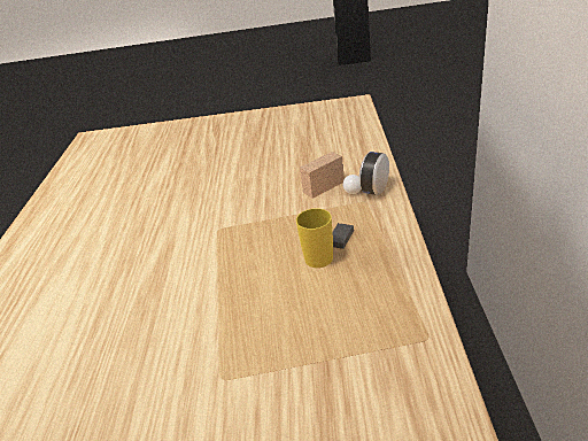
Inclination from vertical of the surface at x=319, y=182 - 0°
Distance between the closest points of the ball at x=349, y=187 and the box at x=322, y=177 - 2.5 cm
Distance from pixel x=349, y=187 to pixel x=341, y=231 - 13.4 cm
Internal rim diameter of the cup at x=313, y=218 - 5.7 cm
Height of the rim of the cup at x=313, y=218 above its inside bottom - 8.1 cm
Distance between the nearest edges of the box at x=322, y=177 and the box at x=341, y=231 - 12.2 cm
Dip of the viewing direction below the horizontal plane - 35°
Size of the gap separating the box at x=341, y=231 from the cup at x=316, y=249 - 1.0 cm
